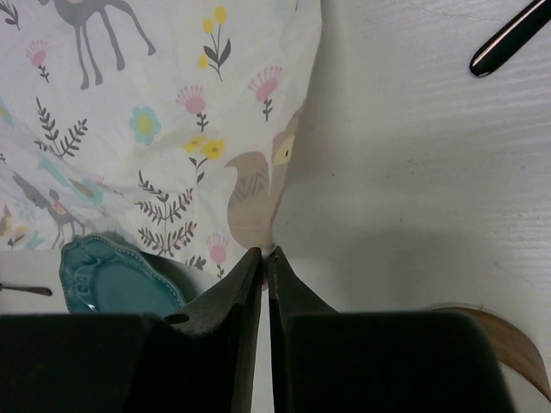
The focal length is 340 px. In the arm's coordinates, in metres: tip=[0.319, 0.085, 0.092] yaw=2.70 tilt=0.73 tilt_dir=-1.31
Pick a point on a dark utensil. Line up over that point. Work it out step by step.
Dark utensil: pixel (512, 36)
Going straight down, the gripper lands at: (320, 210)
Offset right in the picture ≈ 0.079 m
Offset up in the picture ≈ 0.087 m
Picture right, in the arm's axes = (cos(yaw), sin(yaw)) = (cos(2.70), sin(2.70)) = (-0.904, 0.427)
Picture up, in the arm's axes = (-sin(yaw), cos(yaw)) = (-0.427, -0.904)
Move = offset right × picture right + offset up × picture up = 0.079 × (-0.904, 0.427) + 0.087 × (-0.427, -0.904) = (-0.109, -0.045) m
New position = tip + move = (0.319, 0.085) + (-0.109, -0.045) = (0.210, 0.040) m
Length of the move = √((-0.109)² + (-0.045)²) = 0.118 m
Lined up before moving (within 0.02 m)? 0.118 ≥ 0.02, so no
